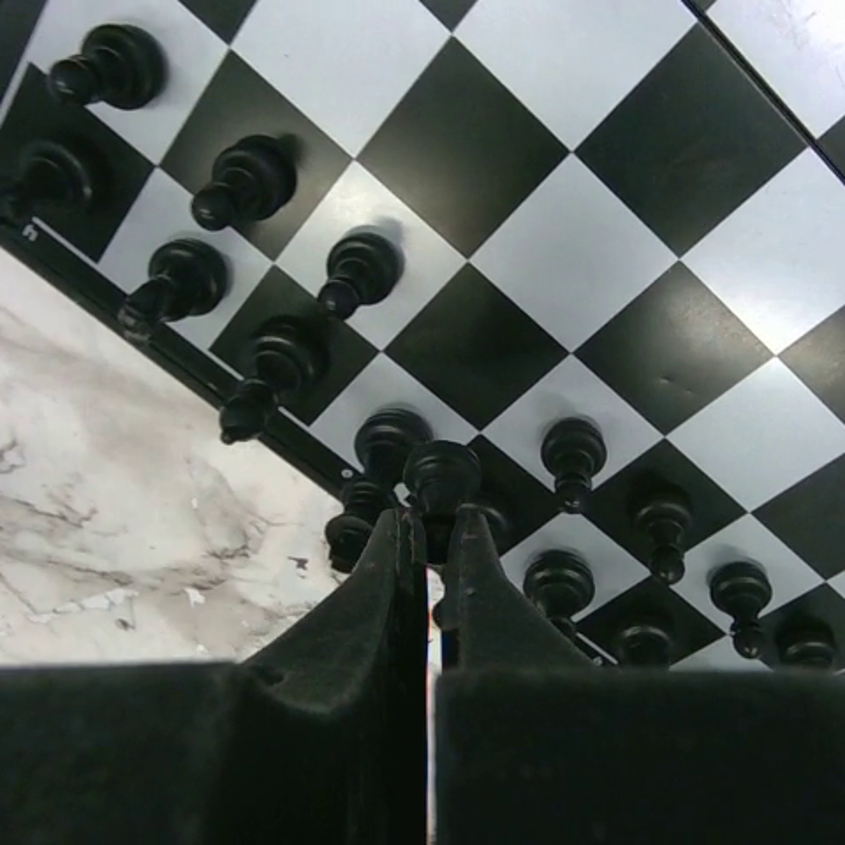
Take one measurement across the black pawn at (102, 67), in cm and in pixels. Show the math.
True size: about 2.2 cm
Edges: (51, 67), (164, 67)
Size in the image = 164 - 51 = 113 px
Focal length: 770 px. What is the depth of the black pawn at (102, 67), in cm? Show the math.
Depth = focal length * true size / size in the image = 770 * 2.2 / 113 = 15.0 cm
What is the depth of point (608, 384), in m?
0.18
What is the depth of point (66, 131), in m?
0.16
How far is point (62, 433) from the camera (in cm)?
23.4
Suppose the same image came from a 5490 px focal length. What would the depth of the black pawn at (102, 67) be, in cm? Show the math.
Depth = focal length * true size / size in the image = 5490 * 2.2 / 113 = 106.9 cm
